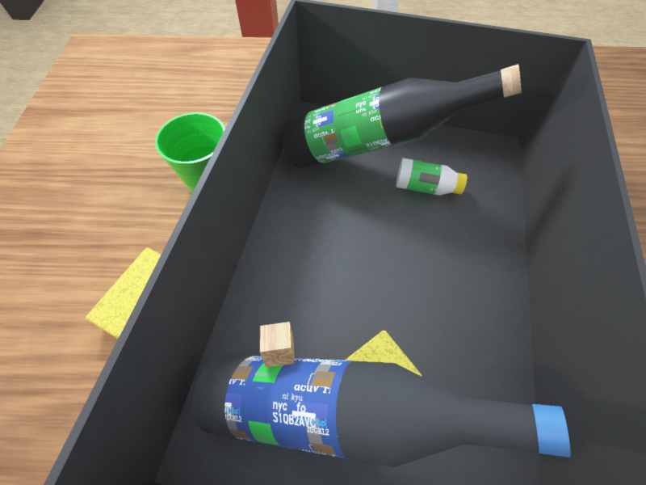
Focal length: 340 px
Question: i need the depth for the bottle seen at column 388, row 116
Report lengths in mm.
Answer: Close to 422 mm.

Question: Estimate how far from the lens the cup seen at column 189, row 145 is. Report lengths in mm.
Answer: 505 mm from the camera.

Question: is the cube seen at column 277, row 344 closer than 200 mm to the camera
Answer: No.

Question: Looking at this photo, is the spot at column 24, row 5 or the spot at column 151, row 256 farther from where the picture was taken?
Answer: The spot at column 24, row 5 sits farther back.

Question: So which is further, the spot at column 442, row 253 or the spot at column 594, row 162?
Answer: The spot at column 442, row 253 is deeper.

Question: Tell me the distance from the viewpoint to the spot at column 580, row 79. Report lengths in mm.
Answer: It's roughly 437 mm from the lens.

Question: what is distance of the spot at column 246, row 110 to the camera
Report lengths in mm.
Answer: Maybe 390 mm.

